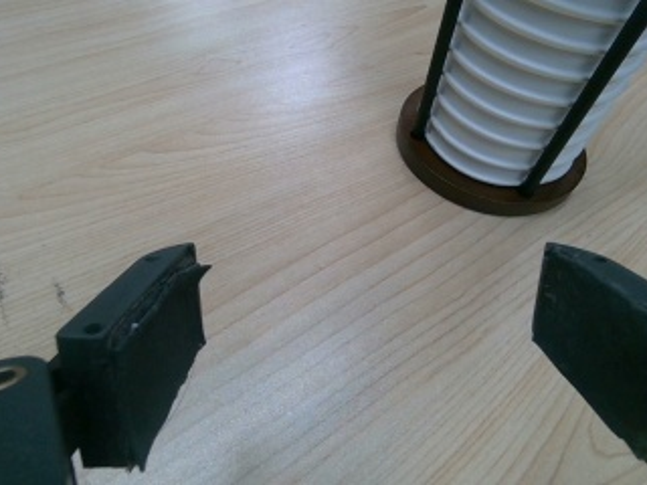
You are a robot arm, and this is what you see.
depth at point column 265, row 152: 241 millimetres
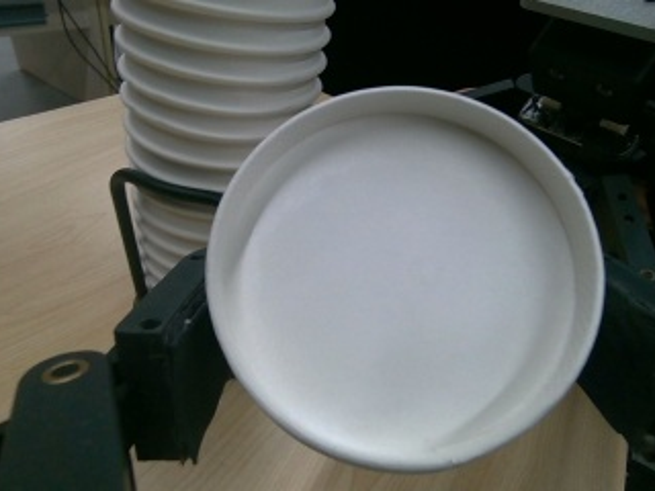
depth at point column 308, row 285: 78 millimetres
